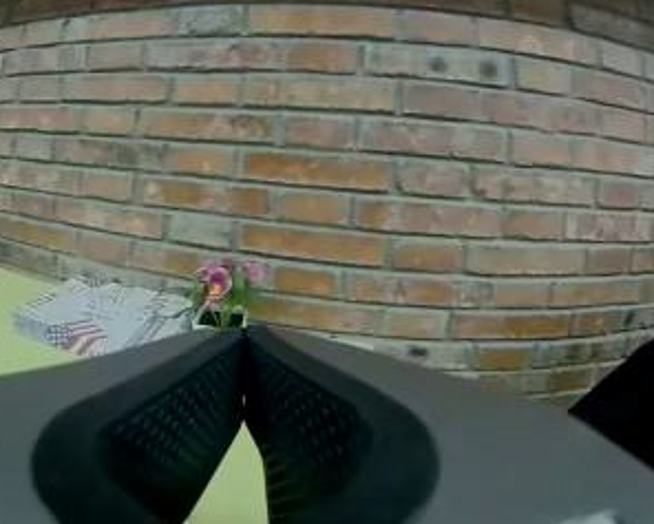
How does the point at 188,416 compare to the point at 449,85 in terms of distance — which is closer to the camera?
the point at 188,416

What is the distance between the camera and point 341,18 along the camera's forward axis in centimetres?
41.9

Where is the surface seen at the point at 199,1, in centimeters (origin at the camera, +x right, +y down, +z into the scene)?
(-18.8, -40.8, 39.5)

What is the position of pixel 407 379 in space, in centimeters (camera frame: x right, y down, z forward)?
(2.1, 3.0, 8.9)

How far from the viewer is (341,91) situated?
45.5cm

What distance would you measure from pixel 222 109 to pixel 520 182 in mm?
488

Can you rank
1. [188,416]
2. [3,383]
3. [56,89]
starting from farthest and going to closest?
[56,89] > [188,416] > [3,383]

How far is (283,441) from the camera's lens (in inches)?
3.90

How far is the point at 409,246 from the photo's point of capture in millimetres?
533

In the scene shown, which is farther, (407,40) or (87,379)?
(407,40)

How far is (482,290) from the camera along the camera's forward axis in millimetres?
562

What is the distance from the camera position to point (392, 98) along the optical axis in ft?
1.51

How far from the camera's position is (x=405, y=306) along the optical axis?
56.6 centimetres

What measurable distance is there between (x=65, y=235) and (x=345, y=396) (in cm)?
65.9

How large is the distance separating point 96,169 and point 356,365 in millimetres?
587

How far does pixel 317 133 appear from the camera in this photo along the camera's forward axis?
47.4cm

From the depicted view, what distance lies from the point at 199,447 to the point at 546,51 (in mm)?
653

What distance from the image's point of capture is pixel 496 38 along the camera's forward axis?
0.44 meters

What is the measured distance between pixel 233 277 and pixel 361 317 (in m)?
0.23

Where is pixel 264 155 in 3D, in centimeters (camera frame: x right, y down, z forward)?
(-9.3, -15.9, 48.1)

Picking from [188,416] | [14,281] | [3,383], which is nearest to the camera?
[3,383]

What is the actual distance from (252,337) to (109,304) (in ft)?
1.60

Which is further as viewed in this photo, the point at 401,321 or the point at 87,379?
the point at 401,321
